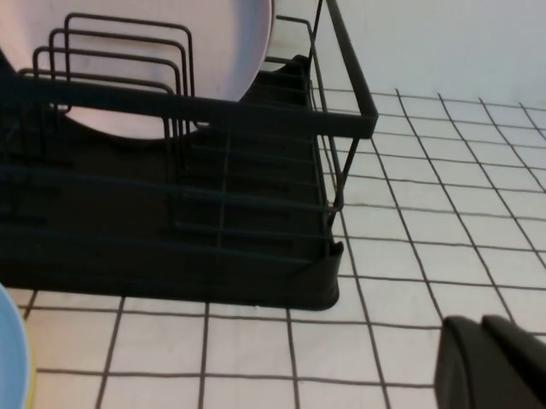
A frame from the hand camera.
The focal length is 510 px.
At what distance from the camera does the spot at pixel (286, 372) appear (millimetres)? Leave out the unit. 303
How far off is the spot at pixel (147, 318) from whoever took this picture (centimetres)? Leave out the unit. 31.8
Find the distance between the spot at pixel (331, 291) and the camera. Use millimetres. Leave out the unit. 337
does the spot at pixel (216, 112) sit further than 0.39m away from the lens no
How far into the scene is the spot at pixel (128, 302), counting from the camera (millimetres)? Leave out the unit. 325
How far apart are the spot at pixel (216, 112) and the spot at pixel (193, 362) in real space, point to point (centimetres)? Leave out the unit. 14.7
